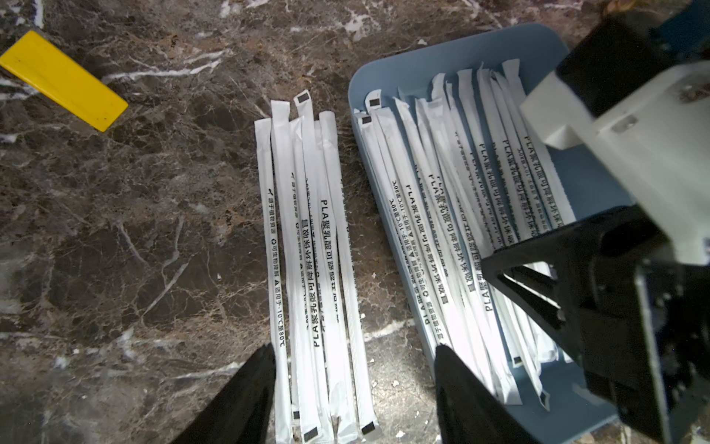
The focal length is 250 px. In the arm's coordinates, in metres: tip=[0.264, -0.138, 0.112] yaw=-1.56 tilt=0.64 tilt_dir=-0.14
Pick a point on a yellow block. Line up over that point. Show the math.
Yellow block: at (63, 80)
Spot straight below the gripper: (334, 309)
Offset right in the image ≈ -0.193 m
Offset up in the image ≈ 0.152 m
Image right, in the arm's axes = (cos(yaw), sin(yaw)) = (cos(-1.56), sin(-1.56)) = (0.011, -1.000)
Image up, in the arm's axes = (-sin(yaw), cos(yaw)) = (1.000, 0.011)
Move = offset right × image right + offset up × image up = -0.193 × (0.011, -1.000) + 0.152 × (1.000, 0.011) = (0.150, 0.195) m
New position = tip + move = (0.264, -0.138) + (0.150, 0.195) = (0.414, 0.057) m
Distance to move = √(0.150² + 0.195²) = 0.246 m
Already lined up (within 0.02 m)? 0.246 ≥ 0.02, so no
